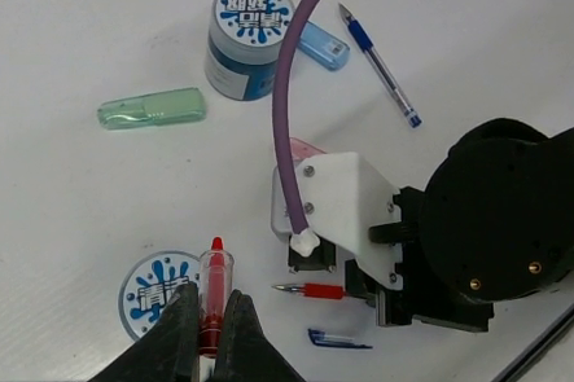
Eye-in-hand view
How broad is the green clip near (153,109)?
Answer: 2.6 centimetres
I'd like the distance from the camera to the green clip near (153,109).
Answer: 40.4 centimetres
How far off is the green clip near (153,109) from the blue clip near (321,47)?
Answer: 15.8 centimetres
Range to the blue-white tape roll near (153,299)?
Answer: 30.5 centimetres
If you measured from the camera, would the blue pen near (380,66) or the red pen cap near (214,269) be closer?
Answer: The red pen cap
